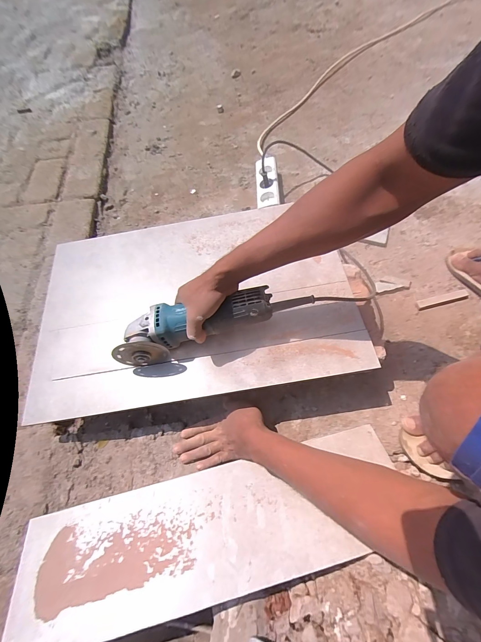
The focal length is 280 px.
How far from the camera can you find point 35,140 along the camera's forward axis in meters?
0.983

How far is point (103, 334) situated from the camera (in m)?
0.533

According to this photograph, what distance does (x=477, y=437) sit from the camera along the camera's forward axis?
17.5 centimetres

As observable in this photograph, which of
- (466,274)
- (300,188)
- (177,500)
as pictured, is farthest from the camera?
(300,188)

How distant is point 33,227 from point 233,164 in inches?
24.44

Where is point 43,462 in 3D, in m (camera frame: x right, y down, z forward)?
(-0.352, 0.252, 0.501)

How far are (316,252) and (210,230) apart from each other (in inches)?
12.39

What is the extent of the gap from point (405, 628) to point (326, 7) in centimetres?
214.5

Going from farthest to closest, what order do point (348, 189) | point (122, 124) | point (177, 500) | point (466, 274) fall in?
point (122, 124), point (466, 274), point (177, 500), point (348, 189)

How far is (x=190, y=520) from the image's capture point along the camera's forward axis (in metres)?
0.440

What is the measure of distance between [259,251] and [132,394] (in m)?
0.315

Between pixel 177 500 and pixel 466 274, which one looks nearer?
pixel 177 500

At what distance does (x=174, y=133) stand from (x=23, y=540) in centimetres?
118.1

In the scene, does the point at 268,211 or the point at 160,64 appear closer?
the point at 268,211

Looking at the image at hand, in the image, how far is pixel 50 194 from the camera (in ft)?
2.780

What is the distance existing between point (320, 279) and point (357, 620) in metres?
0.508

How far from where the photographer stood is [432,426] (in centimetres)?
21.3

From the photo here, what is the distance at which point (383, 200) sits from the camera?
1.022 feet

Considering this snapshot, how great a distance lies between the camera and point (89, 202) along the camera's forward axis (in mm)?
833

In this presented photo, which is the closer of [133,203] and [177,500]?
[177,500]

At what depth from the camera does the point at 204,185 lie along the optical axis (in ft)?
2.840

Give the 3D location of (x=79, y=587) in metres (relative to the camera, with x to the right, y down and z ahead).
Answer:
(-0.227, 0.376, 0.397)

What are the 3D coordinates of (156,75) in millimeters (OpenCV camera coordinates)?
(-383, -1119, 1282)
